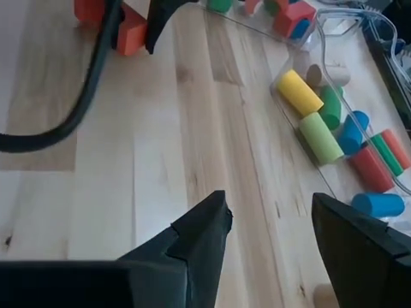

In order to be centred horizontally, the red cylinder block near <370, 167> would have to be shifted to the left.
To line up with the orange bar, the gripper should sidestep right.
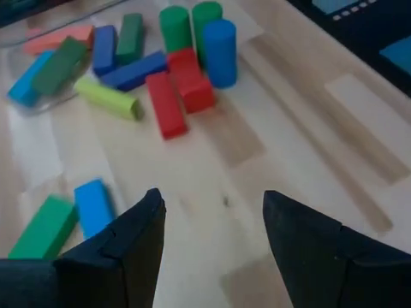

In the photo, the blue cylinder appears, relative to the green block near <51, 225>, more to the right.
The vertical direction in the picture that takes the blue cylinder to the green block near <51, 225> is down.
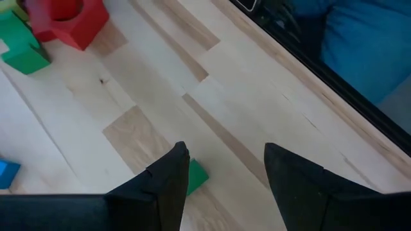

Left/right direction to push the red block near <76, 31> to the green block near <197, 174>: right.
